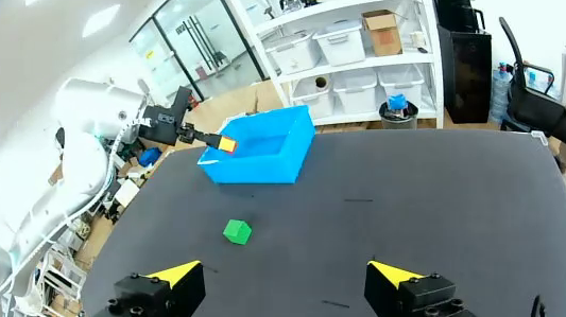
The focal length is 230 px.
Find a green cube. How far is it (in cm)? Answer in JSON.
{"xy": [237, 231], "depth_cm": 34.7}
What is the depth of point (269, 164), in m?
0.39
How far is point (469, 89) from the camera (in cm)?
106.0
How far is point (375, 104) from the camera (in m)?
1.40
